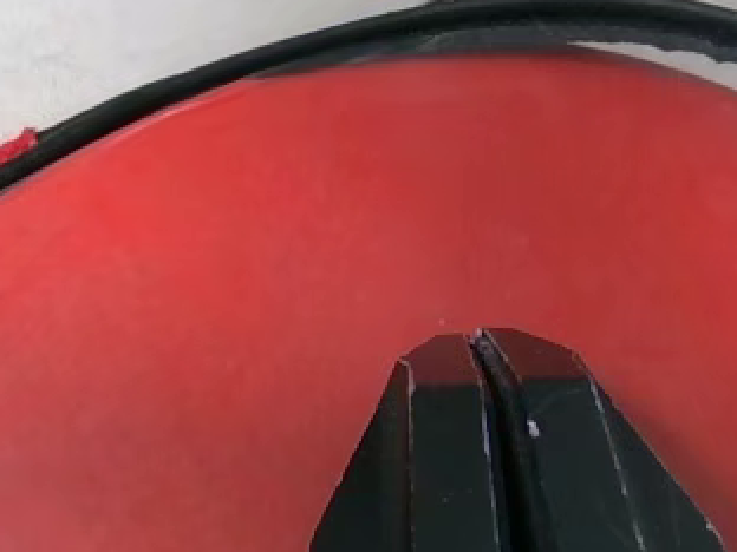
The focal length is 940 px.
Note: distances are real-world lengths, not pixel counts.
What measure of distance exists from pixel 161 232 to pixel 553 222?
0.046m

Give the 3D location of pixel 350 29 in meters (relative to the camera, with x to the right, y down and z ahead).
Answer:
(-0.002, -0.033, 0.124)

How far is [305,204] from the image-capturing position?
0.110 meters

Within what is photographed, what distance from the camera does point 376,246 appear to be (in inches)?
4.24

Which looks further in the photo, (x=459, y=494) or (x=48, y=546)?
(x=48, y=546)

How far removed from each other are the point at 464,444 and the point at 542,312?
34 mm

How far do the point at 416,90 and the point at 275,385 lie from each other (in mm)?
41

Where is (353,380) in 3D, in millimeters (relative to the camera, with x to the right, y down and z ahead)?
(-2, 11, 102)

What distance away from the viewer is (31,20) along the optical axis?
5.92 inches

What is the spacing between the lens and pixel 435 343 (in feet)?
0.318

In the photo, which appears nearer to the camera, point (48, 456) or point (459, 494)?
point (459, 494)

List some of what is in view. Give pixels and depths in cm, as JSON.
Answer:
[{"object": "table tennis paddle", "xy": [213, 380], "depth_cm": 10.2}]

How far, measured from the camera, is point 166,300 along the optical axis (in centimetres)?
10.5

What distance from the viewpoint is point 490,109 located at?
11.5 cm

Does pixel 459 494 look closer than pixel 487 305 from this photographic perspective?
Yes

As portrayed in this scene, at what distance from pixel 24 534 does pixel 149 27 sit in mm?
85

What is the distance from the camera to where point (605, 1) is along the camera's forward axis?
121 mm

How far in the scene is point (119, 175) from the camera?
11.1 centimetres
